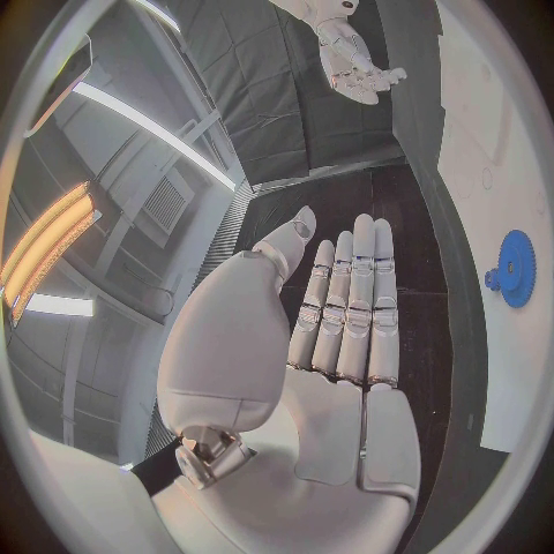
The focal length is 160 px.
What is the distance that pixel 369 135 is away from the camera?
2.966ft

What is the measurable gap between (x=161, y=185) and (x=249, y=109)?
3.816 feet

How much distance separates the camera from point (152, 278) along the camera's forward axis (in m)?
1.331

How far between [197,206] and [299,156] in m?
1.382

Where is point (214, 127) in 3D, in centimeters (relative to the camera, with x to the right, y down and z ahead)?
(-100.2, -183.8, 182.9)

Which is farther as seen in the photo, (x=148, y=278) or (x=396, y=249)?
(x=148, y=278)

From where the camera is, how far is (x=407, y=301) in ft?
1.879

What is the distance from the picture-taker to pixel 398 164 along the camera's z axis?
872 mm

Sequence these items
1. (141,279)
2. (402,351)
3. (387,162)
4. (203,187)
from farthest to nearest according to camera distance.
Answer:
1. (203,187)
2. (141,279)
3. (387,162)
4. (402,351)

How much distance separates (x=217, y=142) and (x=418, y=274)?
8.910 ft

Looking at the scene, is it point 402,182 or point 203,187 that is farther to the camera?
point 203,187

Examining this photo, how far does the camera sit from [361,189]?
0.912 m

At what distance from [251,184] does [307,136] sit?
63.2 cm

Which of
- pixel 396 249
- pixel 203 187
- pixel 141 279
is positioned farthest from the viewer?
pixel 203 187

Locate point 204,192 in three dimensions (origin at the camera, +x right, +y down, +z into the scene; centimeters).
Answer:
(-103.0, -94.8, 187.2)

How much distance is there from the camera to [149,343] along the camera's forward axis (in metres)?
1.117

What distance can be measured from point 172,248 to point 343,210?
1.722 metres

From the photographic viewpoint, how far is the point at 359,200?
884 millimetres

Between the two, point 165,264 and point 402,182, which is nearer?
point 402,182

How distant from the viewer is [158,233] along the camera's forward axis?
4.560ft

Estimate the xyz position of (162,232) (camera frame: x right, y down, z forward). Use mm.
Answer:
(-1316, -409, 1421)

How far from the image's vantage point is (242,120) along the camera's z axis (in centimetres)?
98.2

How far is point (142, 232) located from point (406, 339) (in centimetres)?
222.9
